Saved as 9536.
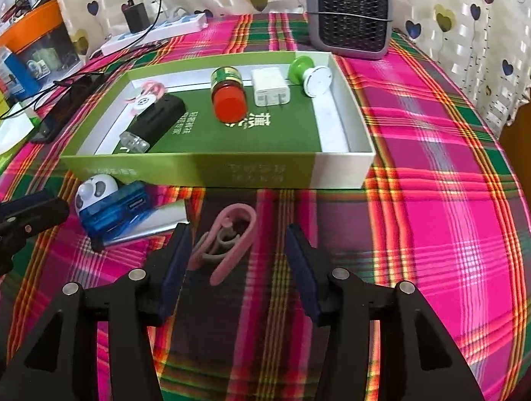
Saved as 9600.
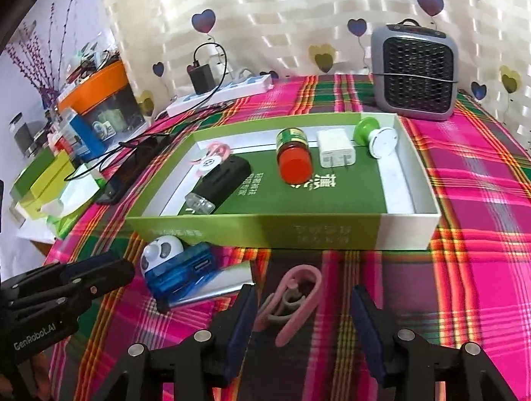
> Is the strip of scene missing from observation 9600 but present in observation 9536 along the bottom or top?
Bottom.
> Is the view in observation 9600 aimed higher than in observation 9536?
Yes.
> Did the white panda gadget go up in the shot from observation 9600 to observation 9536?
Yes.
